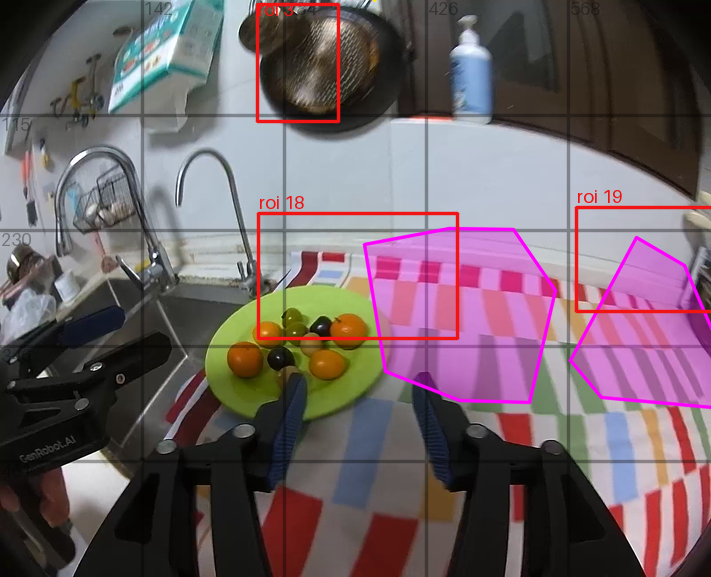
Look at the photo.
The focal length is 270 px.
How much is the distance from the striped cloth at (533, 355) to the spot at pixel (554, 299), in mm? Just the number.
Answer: 154
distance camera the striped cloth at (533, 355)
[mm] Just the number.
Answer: 277
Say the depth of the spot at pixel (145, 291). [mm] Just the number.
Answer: 508
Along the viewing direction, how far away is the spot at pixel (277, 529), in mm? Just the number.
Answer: 151
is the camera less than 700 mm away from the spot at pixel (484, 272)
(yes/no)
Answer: Yes.
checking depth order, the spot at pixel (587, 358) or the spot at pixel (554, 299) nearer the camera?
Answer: spot at pixel (587, 358)
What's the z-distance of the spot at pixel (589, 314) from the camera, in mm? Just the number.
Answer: 324
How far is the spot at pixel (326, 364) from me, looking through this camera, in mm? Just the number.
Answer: 263
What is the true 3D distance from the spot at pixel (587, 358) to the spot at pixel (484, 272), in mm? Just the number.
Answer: 216
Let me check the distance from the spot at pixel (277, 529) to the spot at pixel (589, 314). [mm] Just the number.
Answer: 489
